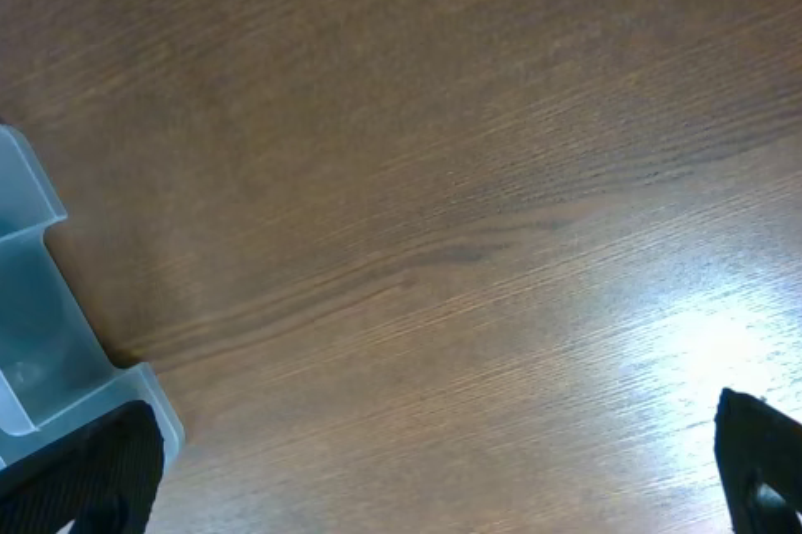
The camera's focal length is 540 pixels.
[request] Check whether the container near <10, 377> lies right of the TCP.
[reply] No
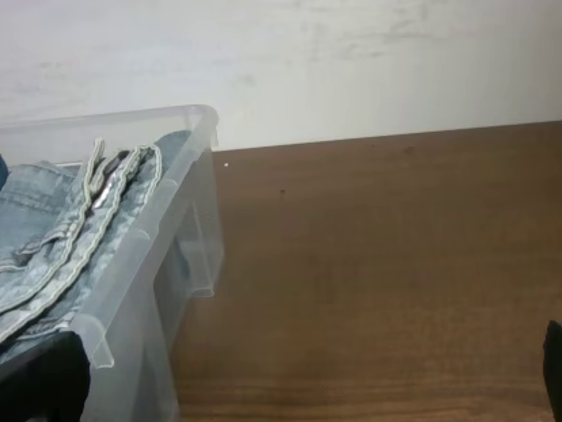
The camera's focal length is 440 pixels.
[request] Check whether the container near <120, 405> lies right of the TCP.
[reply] No
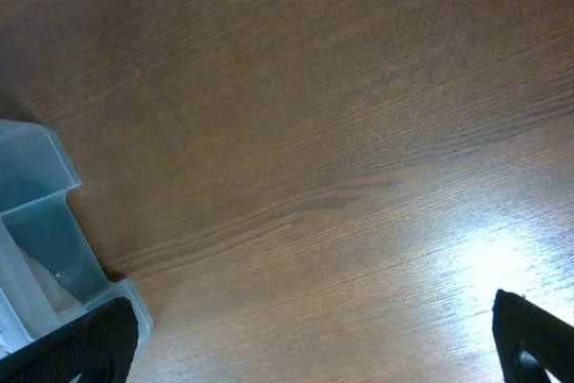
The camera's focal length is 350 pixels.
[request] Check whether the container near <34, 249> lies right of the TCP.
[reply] No
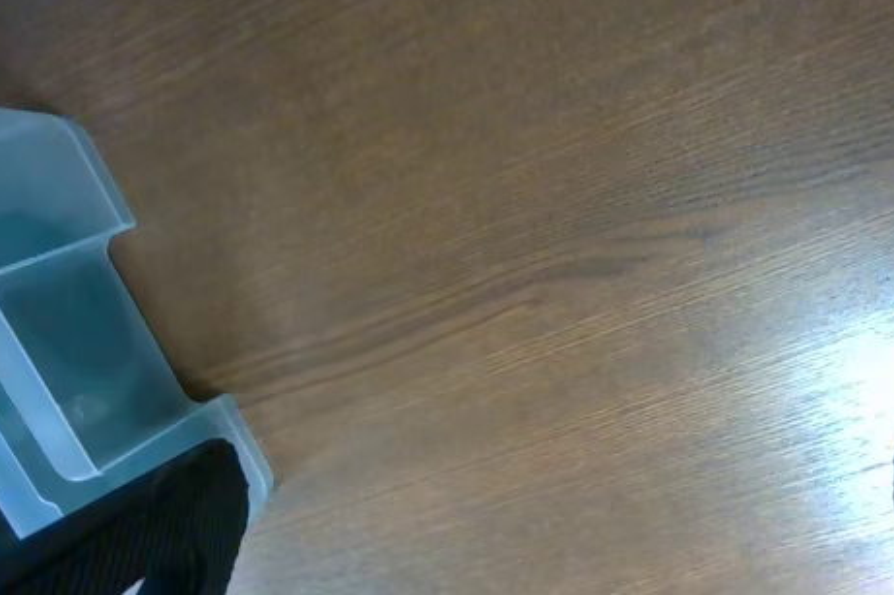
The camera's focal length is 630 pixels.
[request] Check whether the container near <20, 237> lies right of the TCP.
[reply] No
